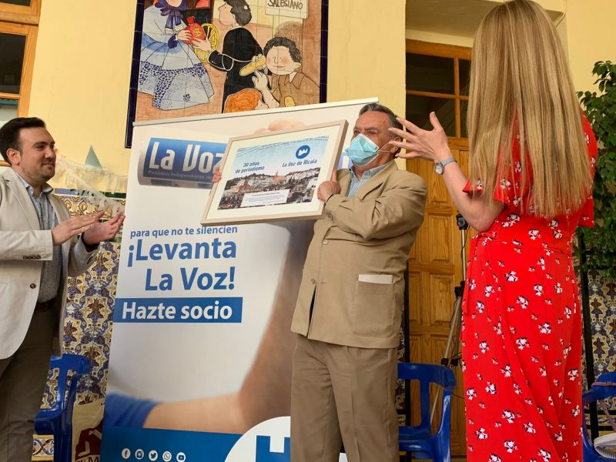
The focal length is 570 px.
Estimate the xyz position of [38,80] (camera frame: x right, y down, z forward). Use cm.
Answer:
(-173, -97, 365)

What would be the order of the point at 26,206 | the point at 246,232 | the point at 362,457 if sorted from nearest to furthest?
1. the point at 362,457
2. the point at 26,206
3. the point at 246,232

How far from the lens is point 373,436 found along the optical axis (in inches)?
77.0

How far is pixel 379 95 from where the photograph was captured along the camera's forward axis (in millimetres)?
3969

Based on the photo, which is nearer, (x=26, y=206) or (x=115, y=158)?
(x=26, y=206)

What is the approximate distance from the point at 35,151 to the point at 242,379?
1374 mm

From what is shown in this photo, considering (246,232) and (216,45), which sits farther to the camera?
(216,45)

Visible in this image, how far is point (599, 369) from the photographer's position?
12.7 ft

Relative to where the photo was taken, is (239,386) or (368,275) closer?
(368,275)

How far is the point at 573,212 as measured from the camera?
1.29m

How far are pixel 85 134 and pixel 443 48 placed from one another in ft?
9.39

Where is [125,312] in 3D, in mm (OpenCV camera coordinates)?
(-917, 407, 2846)

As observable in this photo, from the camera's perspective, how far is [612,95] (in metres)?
3.66

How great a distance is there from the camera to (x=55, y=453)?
259 centimetres

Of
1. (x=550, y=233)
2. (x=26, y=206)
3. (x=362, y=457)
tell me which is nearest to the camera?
(x=550, y=233)

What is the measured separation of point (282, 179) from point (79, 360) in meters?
1.39

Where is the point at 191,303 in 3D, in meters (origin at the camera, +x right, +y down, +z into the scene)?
(-0.57, 0.36, 2.79)

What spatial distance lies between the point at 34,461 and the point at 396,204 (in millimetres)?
2627

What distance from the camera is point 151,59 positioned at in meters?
3.79

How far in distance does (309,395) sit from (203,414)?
82 cm

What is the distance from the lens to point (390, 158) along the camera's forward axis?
92.4 inches

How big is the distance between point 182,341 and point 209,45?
214cm

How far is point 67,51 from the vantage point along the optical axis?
3719 millimetres
